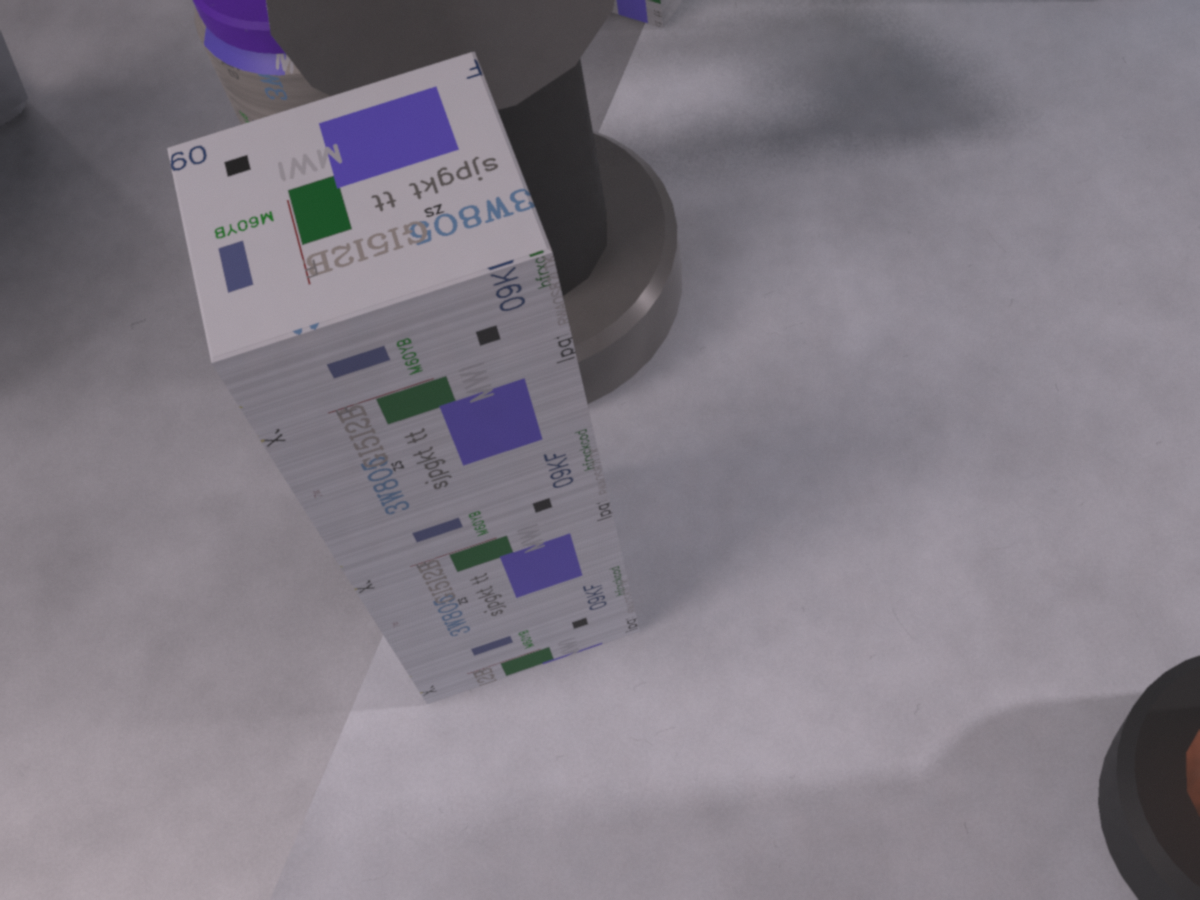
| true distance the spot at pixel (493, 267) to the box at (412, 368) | 33 millimetres. |
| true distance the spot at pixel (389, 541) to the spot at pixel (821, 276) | 229 millimetres. |
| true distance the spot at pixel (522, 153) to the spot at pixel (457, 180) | 128 millimetres. |
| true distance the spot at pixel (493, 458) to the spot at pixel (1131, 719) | 197 millimetres. |
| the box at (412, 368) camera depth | 307 millimetres. |
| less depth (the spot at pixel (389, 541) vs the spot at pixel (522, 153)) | The spot at pixel (389, 541). |
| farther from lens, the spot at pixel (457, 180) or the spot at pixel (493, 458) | The spot at pixel (493, 458). |
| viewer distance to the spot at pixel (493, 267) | 289 millimetres. |
